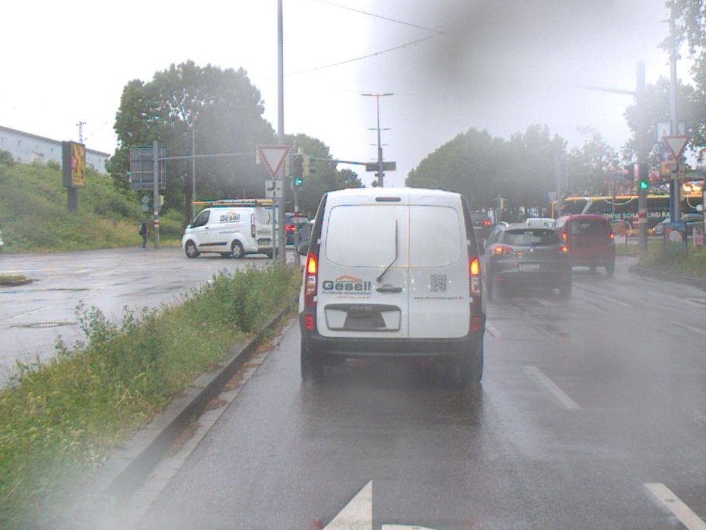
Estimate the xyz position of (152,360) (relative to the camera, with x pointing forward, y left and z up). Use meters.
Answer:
(10.01, 1.60, -0.72)

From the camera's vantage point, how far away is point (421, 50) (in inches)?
432

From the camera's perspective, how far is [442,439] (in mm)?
11045

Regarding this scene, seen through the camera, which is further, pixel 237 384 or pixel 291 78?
pixel 291 78

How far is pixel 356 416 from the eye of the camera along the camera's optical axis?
11.1 metres

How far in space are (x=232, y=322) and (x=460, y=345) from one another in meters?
3.03

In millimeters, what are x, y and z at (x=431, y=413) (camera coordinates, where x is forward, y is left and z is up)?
(10959, -687, -1240)

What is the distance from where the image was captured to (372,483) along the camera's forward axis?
36.0 ft

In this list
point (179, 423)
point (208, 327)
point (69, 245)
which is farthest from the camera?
point (69, 245)

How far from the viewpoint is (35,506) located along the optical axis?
18.6 ft

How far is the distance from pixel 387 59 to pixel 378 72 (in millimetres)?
137

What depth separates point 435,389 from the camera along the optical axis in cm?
1113

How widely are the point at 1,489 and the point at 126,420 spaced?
7.26 ft

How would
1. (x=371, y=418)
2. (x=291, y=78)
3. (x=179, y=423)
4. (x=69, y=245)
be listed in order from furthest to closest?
(x=69, y=245), (x=291, y=78), (x=371, y=418), (x=179, y=423)

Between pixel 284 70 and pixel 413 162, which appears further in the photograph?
pixel 284 70

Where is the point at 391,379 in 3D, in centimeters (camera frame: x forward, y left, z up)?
(1105, -34, -97)

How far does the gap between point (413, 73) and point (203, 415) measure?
3537 millimetres

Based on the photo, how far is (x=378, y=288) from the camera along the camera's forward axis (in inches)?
436

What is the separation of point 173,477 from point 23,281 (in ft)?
92.6

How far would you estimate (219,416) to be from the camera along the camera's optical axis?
9769 millimetres

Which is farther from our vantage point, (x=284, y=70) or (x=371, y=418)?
(x=284, y=70)

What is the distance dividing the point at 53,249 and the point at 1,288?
38.4 m

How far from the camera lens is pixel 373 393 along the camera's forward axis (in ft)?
36.3
